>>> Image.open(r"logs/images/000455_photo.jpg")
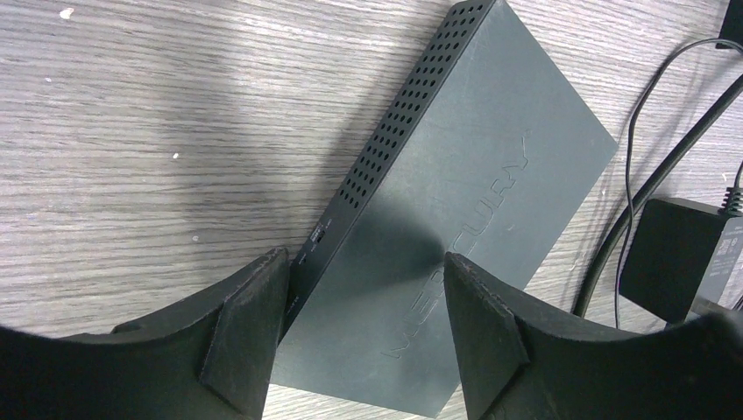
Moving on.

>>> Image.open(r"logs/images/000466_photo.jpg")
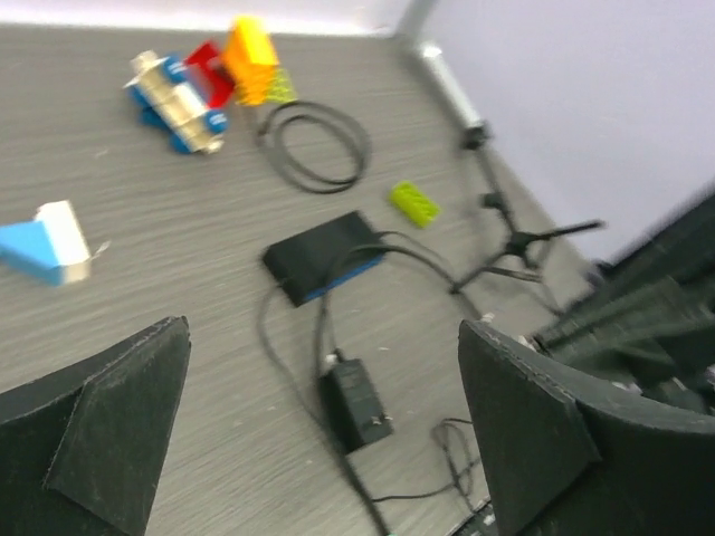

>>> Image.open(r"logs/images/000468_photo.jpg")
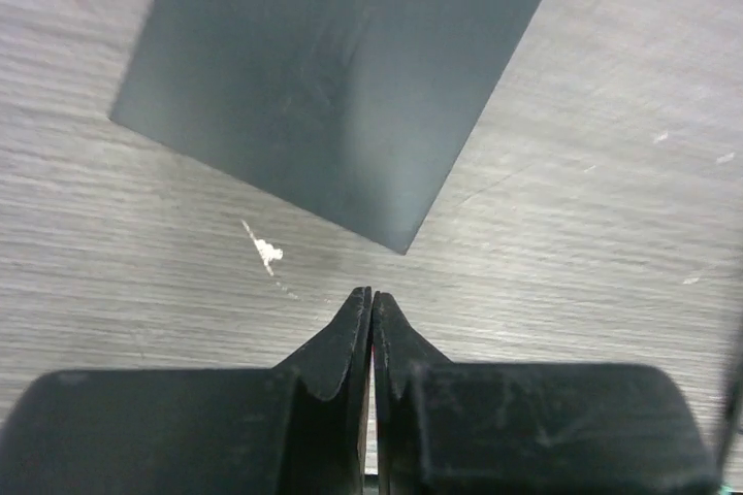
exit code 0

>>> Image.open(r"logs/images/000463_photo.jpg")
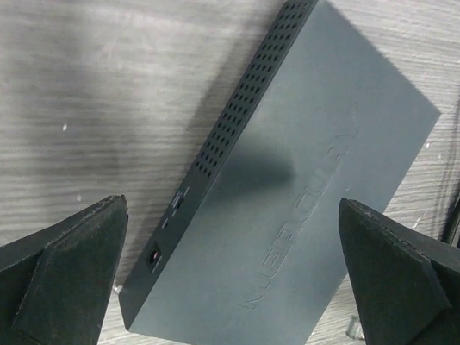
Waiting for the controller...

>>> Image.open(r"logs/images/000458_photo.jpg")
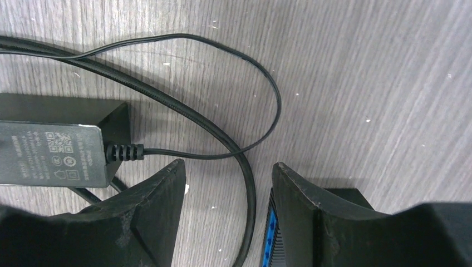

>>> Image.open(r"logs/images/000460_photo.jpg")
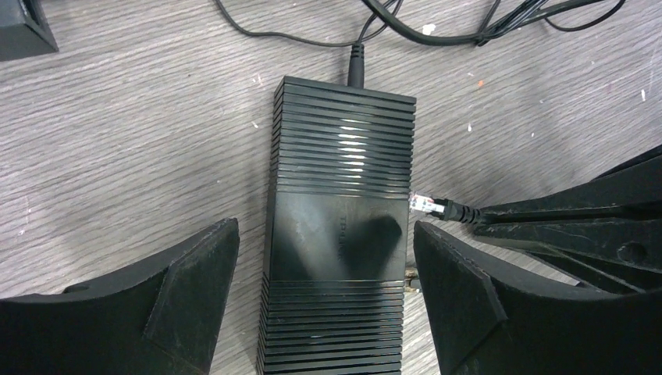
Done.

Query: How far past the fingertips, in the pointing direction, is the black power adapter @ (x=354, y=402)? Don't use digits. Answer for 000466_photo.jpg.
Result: Ten centimetres
